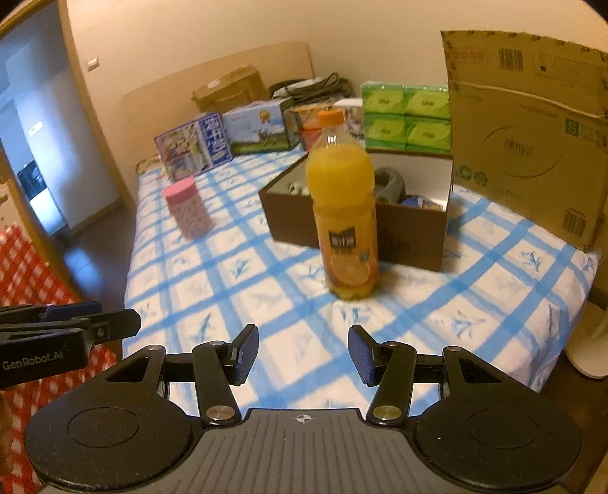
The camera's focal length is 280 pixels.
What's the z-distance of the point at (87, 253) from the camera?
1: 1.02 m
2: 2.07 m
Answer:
2
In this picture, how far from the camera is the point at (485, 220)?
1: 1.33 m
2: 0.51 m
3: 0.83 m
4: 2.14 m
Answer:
2
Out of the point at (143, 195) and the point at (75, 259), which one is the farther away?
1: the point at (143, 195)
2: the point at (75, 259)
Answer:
2
